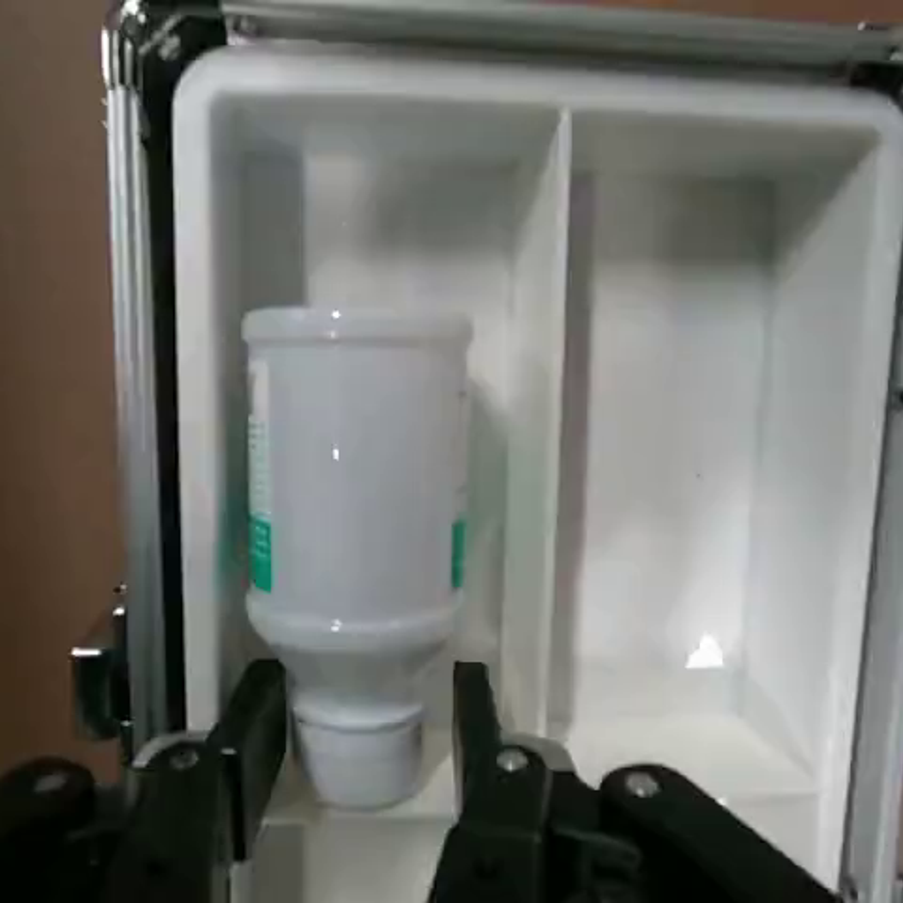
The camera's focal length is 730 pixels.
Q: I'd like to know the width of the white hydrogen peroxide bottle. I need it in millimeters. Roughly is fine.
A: My estimate is 40 mm.
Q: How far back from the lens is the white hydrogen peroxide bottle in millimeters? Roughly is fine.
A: The white hydrogen peroxide bottle sits about 125 mm away.
